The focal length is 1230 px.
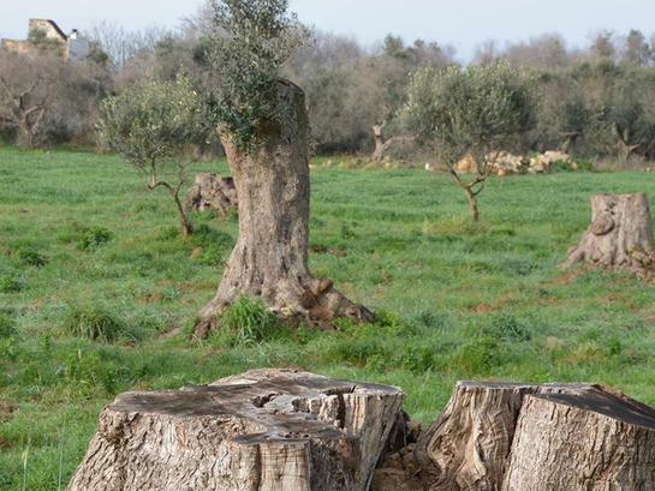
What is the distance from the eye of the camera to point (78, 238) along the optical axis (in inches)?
963

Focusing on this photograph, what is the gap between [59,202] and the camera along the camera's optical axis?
33.5 metres

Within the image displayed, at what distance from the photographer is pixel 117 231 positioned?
26688mm

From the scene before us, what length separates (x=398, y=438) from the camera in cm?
477

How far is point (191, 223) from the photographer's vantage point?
2641 cm

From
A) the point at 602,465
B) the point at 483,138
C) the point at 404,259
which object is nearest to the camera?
the point at 602,465

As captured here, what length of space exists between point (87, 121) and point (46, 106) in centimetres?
248

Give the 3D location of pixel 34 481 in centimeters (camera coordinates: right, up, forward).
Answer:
(-211, -170, 866)

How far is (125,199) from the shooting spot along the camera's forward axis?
3376 cm

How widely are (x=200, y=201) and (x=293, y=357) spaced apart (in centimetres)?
1537

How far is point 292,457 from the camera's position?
3704 millimetres

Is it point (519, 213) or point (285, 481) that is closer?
point (285, 481)

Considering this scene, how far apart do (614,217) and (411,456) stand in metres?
18.1

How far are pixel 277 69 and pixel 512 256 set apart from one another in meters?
9.35

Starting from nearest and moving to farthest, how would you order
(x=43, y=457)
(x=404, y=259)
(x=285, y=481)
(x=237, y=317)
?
(x=285, y=481), (x=43, y=457), (x=237, y=317), (x=404, y=259)

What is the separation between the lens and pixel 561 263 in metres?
23.0

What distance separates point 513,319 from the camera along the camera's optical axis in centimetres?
1644

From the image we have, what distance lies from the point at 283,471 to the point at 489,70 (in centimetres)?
2869

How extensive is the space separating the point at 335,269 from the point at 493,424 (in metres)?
17.6

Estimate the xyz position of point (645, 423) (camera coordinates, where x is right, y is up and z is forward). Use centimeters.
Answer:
(116, -65, 452)

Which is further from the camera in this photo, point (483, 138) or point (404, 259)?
point (483, 138)

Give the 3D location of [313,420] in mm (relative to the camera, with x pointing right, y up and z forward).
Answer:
(-49, -591, 4121)
